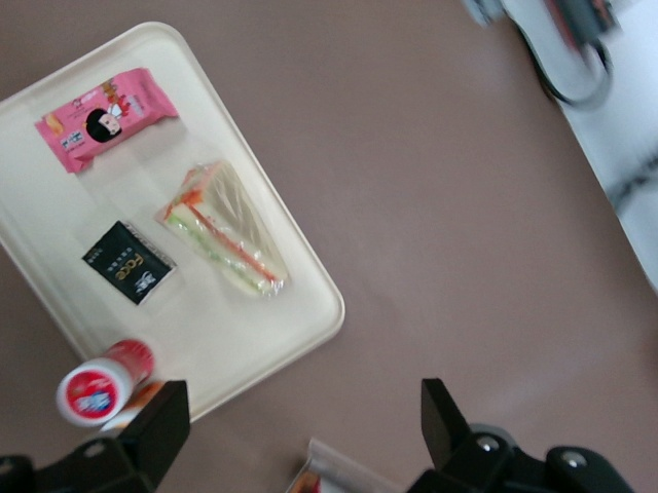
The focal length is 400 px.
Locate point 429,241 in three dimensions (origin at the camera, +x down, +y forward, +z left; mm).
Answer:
(-6, 449, -108)

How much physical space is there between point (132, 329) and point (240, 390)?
134 millimetres

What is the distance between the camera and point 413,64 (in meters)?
0.435

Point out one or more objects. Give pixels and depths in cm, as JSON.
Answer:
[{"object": "sandwich", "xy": [223, 243], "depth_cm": 35.3}, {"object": "tray", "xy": [211, 332], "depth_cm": 43.2}]

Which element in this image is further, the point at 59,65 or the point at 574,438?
the point at 574,438

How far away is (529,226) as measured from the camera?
1.506ft

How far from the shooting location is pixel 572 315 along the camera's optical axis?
1.547ft

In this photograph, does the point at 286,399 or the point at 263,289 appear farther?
the point at 286,399

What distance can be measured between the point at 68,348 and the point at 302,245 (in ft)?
0.900

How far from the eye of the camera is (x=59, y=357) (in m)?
0.420

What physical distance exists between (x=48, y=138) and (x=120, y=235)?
114mm

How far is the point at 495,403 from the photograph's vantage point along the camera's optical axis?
1.543ft

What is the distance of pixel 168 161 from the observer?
41.7 cm

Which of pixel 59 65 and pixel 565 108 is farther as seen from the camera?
pixel 565 108

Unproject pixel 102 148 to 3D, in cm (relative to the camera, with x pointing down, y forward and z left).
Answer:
(-9.8, 39.1, 23.0)

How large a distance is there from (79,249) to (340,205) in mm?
280

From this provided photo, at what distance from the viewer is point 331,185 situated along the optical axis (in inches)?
17.15

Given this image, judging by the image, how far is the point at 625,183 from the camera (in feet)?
1.525
